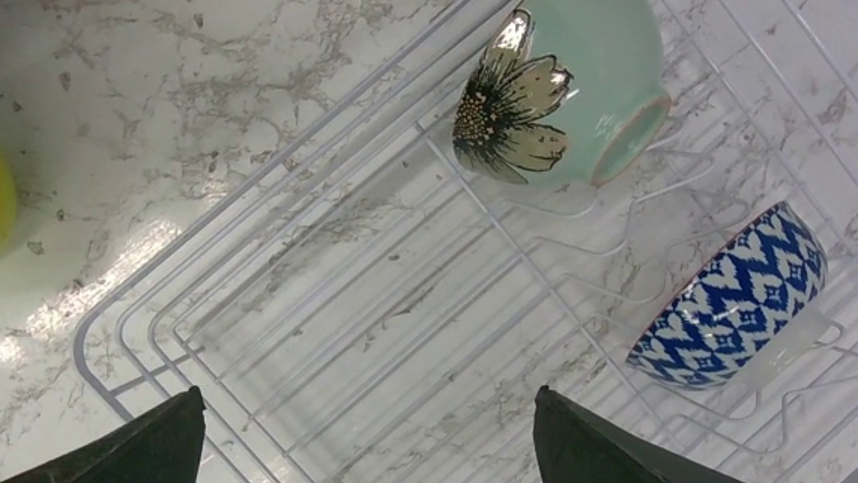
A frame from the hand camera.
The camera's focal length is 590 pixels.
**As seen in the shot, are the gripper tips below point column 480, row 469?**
no

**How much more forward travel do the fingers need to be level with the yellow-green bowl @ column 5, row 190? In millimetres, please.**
183 mm

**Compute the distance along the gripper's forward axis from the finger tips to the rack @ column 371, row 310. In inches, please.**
6.8 in

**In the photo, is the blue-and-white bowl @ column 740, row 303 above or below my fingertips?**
above

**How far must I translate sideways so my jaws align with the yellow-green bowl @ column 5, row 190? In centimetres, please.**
left 19.9 cm

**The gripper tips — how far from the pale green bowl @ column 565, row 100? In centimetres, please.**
18.5 cm

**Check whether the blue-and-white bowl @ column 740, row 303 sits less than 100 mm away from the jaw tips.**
no

